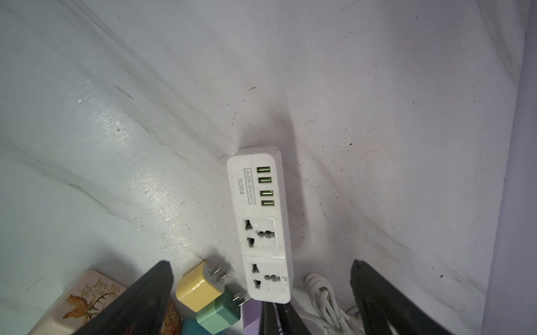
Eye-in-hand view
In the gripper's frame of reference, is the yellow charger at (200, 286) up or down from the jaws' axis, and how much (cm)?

It's 13.6 cm down.

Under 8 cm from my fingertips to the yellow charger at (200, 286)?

No.

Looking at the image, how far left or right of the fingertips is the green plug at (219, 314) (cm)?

Estimate: 6.0 cm to the left.

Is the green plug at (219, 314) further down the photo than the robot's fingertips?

Yes.

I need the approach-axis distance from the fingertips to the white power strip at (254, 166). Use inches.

Still 3.3 in.

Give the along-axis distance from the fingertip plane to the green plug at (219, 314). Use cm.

Close to 7.3 cm.

